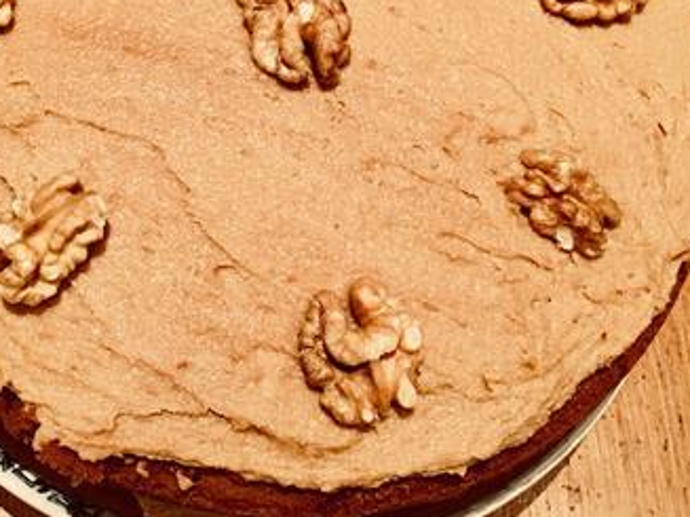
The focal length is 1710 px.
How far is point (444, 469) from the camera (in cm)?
38.2
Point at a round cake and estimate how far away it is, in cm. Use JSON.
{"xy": [275, 129], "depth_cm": 39.7}
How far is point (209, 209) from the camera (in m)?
0.388
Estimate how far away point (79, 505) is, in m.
0.415
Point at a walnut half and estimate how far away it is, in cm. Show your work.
Location: (359, 353)
Endpoints: (353, 281), (374, 423)
Apparent size = sqrt((374 - 353)**2 + (423 - 281)**2) = 144 px
Real size ~ 3.2 cm
Depth = focal length * real size / apparent size = 1710 * 3.2 / 144 = 38.0 cm
